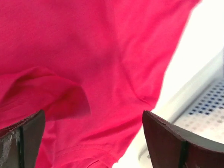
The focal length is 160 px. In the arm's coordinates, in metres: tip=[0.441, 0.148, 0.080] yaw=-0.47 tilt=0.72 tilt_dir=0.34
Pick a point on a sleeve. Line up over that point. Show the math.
Sleeve: pixel (96, 151)
Spot straight below the gripper: (68, 93)
Offset right in the image ≈ 0.038 m
Offset up in the image ≈ -0.102 m
Image right, in the arm's axes = (cos(yaw), sin(yaw)) = (cos(-0.47), sin(-0.47)) = (0.892, -0.453)
Image up, in the arm's axes = (-sin(yaw), cos(yaw)) = (0.453, 0.892)
Move = offset right · image right + offset up · image up = 0.038 · (0.892, -0.453) + (-0.102) · (0.453, 0.892) = (-0.012, -0.108) m
Goal = tip + move = (0.441, 0.148) + (-0.012, -0.108) = (0.429, 0.040) m
Distance to move = √((-0.012)² + (-0.108)²) = 0.109 m
Lined up to begin with (within 0.02 m)? 0.109 ≥ 0.02, so no
